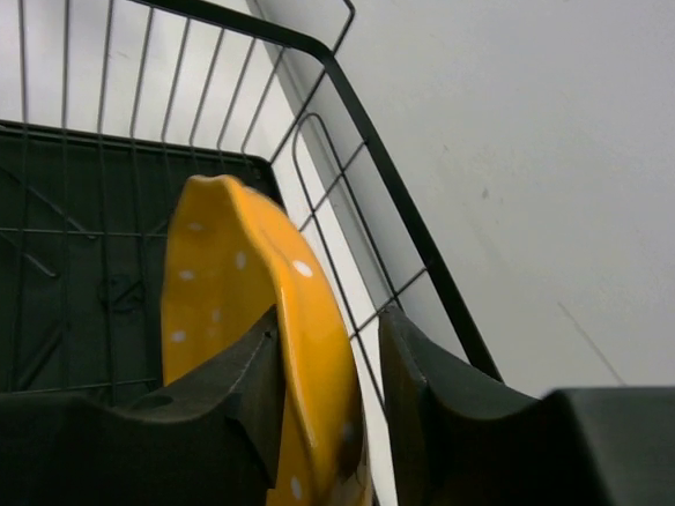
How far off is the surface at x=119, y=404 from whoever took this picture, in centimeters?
I'd estimate 30.0 cm.
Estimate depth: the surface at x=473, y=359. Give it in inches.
The camera is 10.0 in from the surface at x=473, y=359.
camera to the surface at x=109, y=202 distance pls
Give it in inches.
It's about 15.4 in away.
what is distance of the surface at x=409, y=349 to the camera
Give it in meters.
It's 0.105 m away.
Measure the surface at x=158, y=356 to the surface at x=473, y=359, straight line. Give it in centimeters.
I'd say 22.1 cm.
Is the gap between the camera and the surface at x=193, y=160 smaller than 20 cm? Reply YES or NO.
NO.
